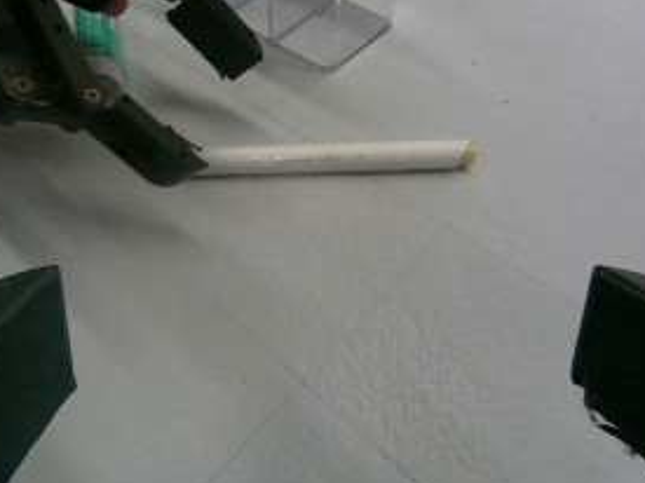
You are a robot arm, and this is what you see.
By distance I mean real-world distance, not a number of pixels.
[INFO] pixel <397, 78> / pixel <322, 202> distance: 91 mm
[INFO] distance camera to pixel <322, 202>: 230 mm
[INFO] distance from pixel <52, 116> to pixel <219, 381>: 109 mm
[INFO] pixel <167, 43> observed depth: 293 mm
